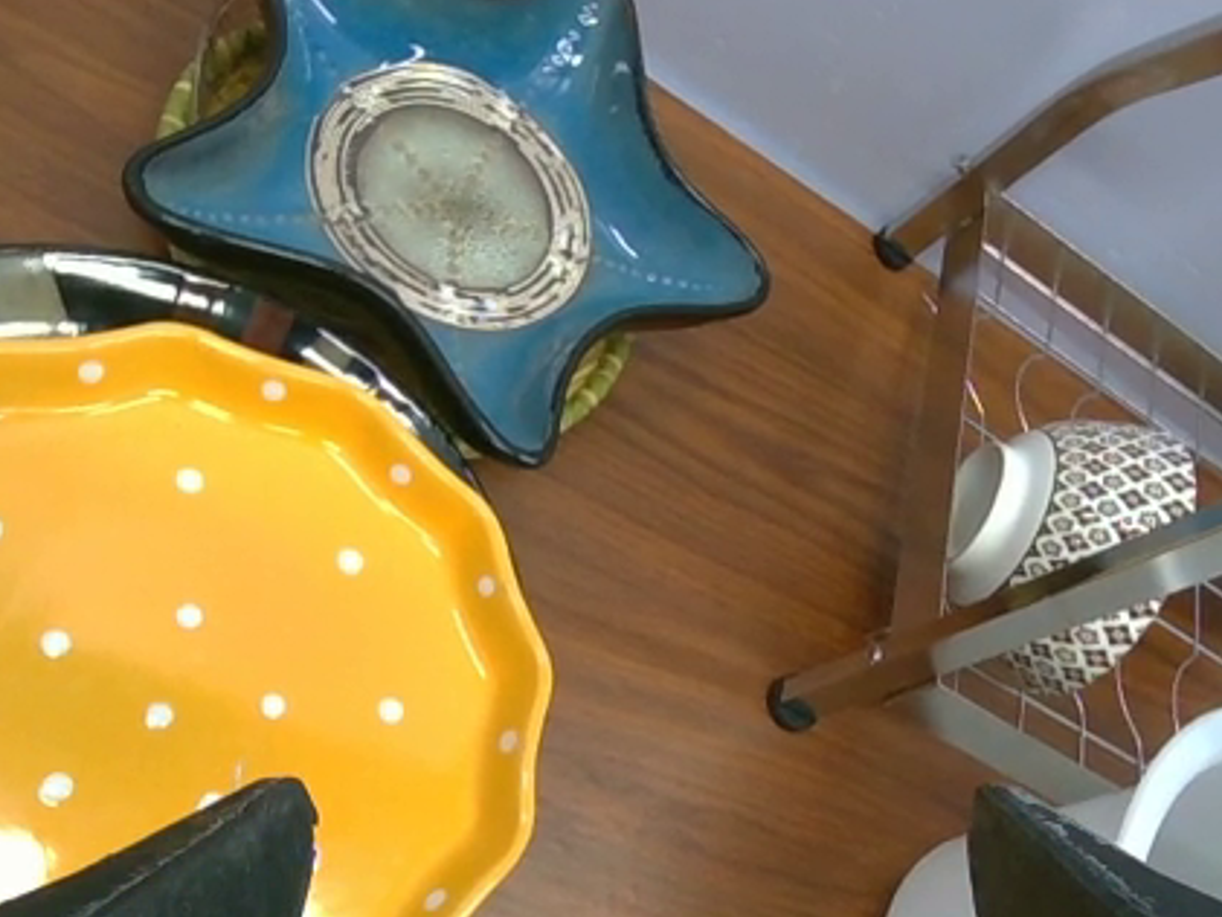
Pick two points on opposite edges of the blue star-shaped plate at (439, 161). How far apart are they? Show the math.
Physical span ≈ 16.9 cm
Edge pixels: (268, 23), (706, 319)
Span in pixels = sqrt((706 - 268)^2 + (319 - 23)^2) = 529 px
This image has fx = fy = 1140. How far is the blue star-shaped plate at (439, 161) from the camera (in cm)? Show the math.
Depth = focal length * physical span / span in pixels = 1140 * 16.9 / 529 = 36.4 cm
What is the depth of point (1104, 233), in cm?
56.6
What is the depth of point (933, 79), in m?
0.50
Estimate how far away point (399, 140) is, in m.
0.40
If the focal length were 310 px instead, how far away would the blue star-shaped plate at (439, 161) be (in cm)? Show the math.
Depth = focal length * physical span / span in pixels = 310 * 16.9 / 529 = 9.9 cm
